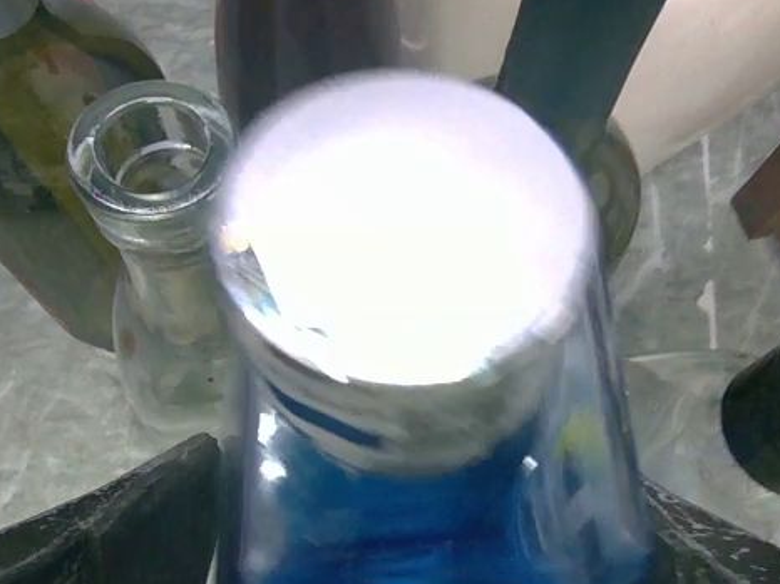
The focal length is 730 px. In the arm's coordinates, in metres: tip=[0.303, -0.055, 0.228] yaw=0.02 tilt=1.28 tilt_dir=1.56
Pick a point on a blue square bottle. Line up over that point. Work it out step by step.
Blue square bottle: pixel (422, 511)
Going straight down, the gripper lands at: (396, 448)
Offset right in the image ≈ 0.003 m
Offset up in the image ≈ -0.018 m
Image right, in the arm's axes = (cos(yaw), sin(yaw)) = (cos(0.02), sin(0.02)) = (1.000, 0.020)
Image up, in the arm's axes = (-sin(yaw), cos(yaw)) = (-0.020, 1.000)
Move = offset right × image right + offset up × image up = 0.003 × (1.000, 0.020) + (-0.018) × (-0.020, 1.000) = (0.003, -0.018) m
Goal = tip + move = (0.303, -0.055) + (0.003, -0.018) = (0.306, -0.073) m
Length of the move = √(0.003² + (-0.018)²) = 0.018 m
Lined up already (within 0.02 m)? 0.018 < 0.02, so yes
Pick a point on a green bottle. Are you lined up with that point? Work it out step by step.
Green bottle: pixel (12, 143)
Going straight down, the gripper lands at: (396, 448)
Offset right in the image ≈ -0.102 m
Offset up in the image ≈ 0.083 m
Image right, in the arm's axes = (cos(yaw), sin(yaw)) = (cos(0.02), sin(0.02)) = (1.000, 0.020)
Image up, in the arm's axes = (-sin(yaw), cos(yaw)) = (-0.020, 1.000)
Move = offset right × image right + offset up × image up = -0.102 × (1.000, 0.020) + 0.083 × (-0.020, 1.000) = (-0.104, 0.081) m
Goal = tip + move = (0.303, -0.055) + (-0.104, 0.081) = (0.199, 0.026) m
Length of the move = √((-0.104)² + 0.081²) = 0.132 m
Lined up (within 0.02 m)? 0.132 ≥ 0.02, so no
